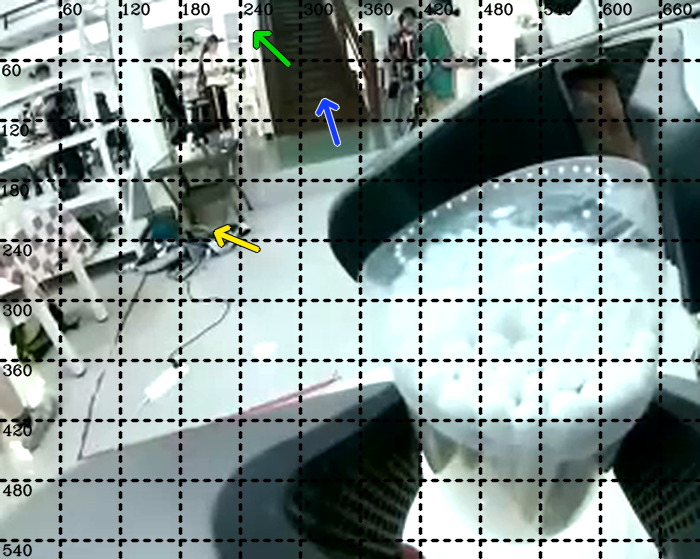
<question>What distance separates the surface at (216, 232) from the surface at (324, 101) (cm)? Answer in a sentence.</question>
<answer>As the crow flies, the surface at (216, 232) to the surface at (324, 101) is 363 centimetres.</answer>
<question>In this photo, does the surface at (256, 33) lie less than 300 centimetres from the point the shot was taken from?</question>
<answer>no</answer>
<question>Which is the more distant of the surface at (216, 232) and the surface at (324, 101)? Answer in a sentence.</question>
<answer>Given the surface at (216, 232) and the surface at (324, 101), the farther one from the lens is the surface at (324, 101).</answer>
